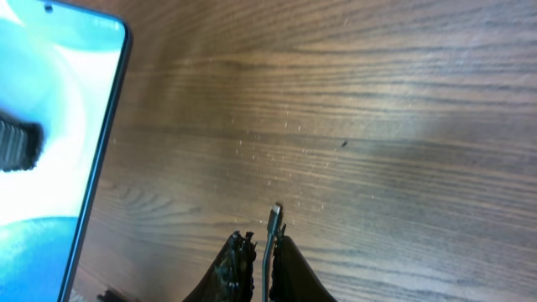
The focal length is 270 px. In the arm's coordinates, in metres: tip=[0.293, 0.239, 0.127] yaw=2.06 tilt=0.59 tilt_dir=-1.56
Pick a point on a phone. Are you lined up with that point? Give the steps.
Phone: at (65, 43)
Spot straight below the gripper: (357, 168)
Offset right in the picture ~ -0.100 m
Offset up in the picture ~ 0.077 m
Picture right, in the arm's axes = (cos(yaw), sin(yaw)) = (cos(2.06), sin(2.06)) = (-0.470, 0.883)
Picture up, in the arm's axes = (-sin(yaw), cos(yaw)) = (-0.883, -0.470)
Move = offset right * picture right + offset up * picture up = -0.100 * (-0.470, 0.883) + 0.077 * (-0.883, -0.470) = (-0.021, -0.124) m
Goal = tip + move = (0.293, 0.239) + (-0.021, -0.124) = (0.272, 0.115) m
Length of the move = sqrt((-0.021)**2 + (-0.124)**2) = 0.126 m
Lined up (within 0.02 m)? 0.126 >= 0.02, so no
